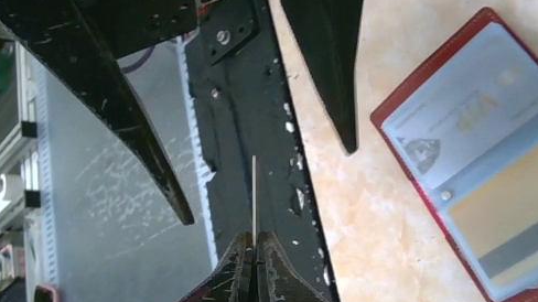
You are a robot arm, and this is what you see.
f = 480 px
[request] Ignore everything else; how wide is the thin card at 487,90?
[reply] About 6.0 cm
[request] What length does the thin card at 487,90 have?
[reply] About 9.4 cm
[request] What's the camera depth reading for the thin card at 487,90?
[reply] About 28.1 cm
